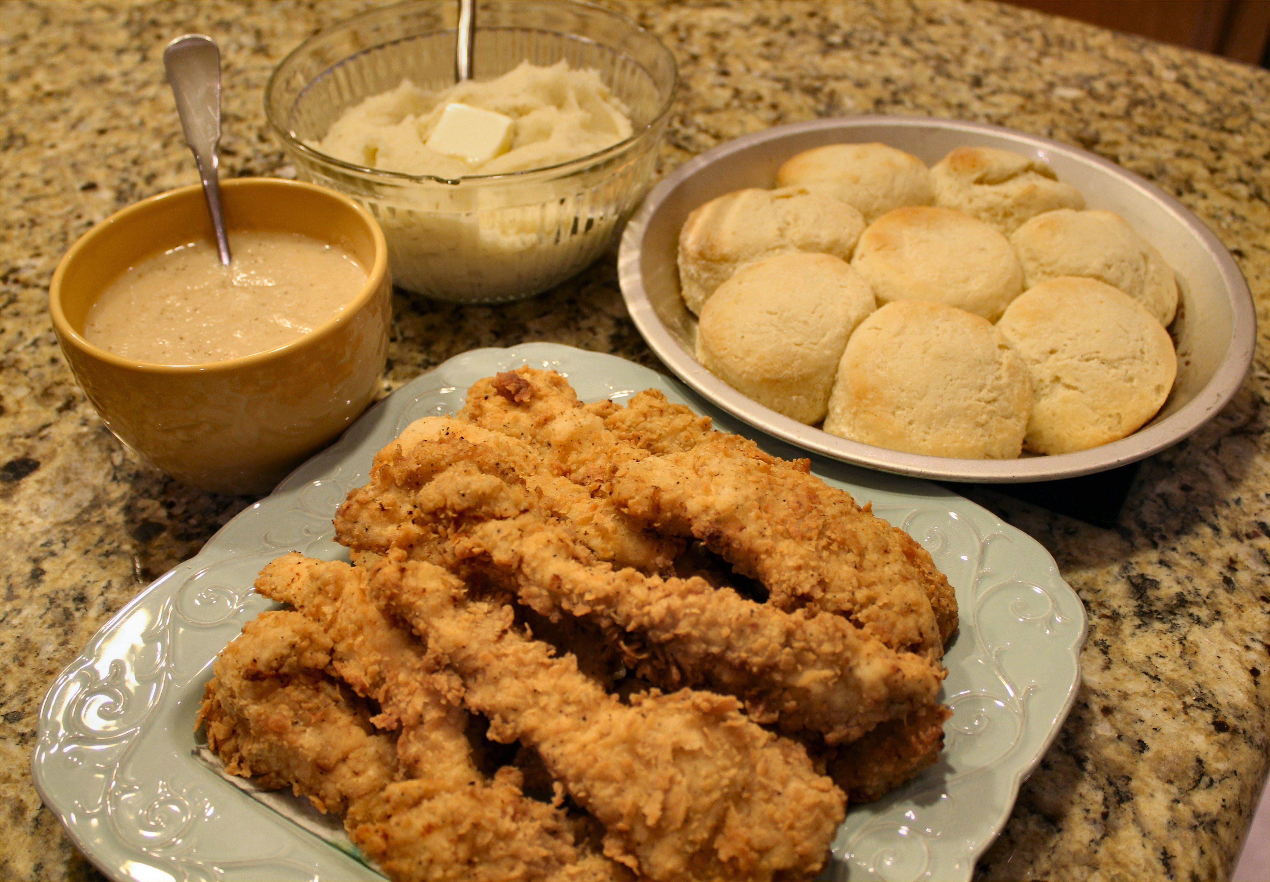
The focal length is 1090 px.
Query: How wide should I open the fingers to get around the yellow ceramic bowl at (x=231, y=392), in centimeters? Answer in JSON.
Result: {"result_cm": 11.6}
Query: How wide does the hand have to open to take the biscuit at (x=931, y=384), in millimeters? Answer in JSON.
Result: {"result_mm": 76}
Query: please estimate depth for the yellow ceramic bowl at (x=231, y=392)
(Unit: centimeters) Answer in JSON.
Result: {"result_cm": 37.2}
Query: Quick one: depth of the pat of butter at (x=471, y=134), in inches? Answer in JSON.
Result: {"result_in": 19.6}
